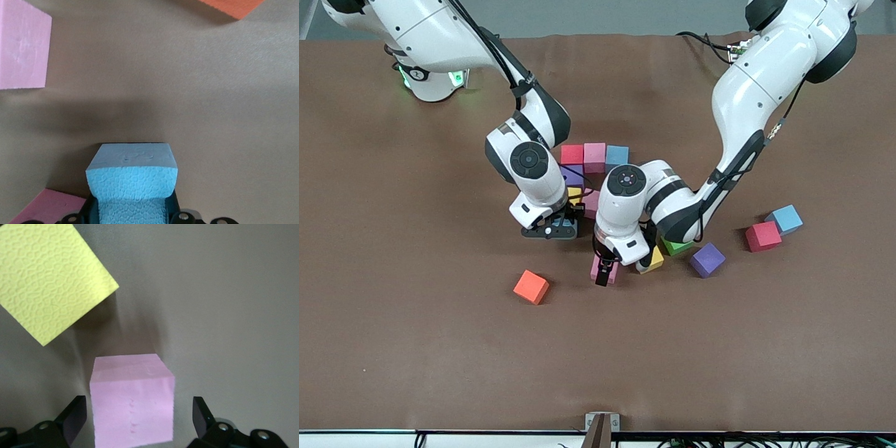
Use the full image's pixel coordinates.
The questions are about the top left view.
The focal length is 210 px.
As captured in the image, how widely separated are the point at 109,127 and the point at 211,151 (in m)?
0.098

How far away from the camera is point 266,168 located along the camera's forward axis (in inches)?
7.83

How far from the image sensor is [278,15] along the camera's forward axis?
7.17 inches

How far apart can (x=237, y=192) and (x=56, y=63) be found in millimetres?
208

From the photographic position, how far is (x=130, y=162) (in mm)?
135

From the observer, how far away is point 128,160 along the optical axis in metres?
0.141

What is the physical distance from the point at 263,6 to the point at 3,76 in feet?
0.682

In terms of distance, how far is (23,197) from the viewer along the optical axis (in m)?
0.215

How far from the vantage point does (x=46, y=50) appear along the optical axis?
19.1 cm

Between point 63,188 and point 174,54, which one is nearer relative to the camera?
point 174,54

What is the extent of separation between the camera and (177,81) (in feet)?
0.630

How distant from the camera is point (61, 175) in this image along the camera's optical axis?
209 mm

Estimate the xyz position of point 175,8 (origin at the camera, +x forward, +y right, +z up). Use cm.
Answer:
(18.5, 2.2, 8.8)

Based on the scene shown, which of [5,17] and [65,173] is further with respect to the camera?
[65,173]

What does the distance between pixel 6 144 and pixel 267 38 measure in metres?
0.262

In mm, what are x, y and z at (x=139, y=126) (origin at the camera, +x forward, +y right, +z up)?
(198, -9, -13)

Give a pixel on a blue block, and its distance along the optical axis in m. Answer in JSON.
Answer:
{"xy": [132, 194], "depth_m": 0.131}
